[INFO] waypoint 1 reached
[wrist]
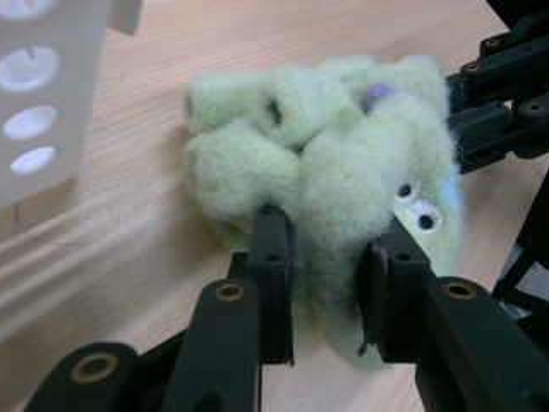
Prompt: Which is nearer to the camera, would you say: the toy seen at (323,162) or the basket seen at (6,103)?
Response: the basket

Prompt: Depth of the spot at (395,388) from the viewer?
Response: 129 mm

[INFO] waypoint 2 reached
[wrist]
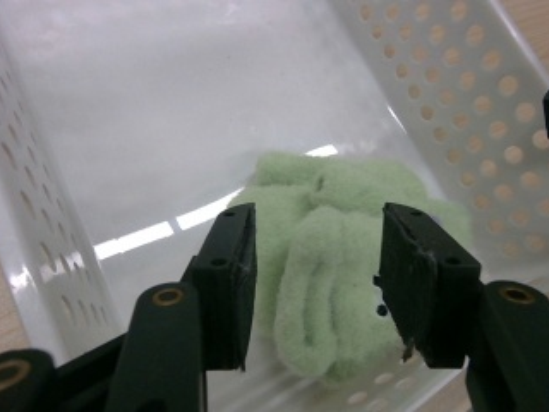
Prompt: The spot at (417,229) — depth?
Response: 84 mm

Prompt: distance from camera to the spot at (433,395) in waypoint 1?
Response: 66 mm

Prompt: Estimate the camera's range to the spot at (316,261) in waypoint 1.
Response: 87 mm

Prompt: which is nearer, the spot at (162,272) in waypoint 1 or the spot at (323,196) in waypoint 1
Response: the spot at (323,196) in waypoint 1

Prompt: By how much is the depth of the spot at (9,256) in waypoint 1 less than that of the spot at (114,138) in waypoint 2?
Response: 86 mm

